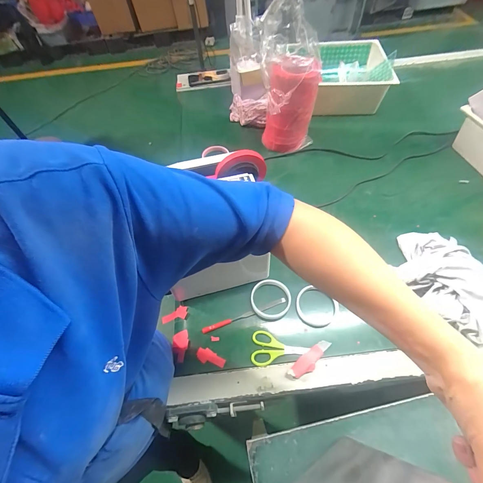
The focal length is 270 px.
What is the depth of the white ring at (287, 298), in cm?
56.7
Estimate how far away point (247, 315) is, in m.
0.553
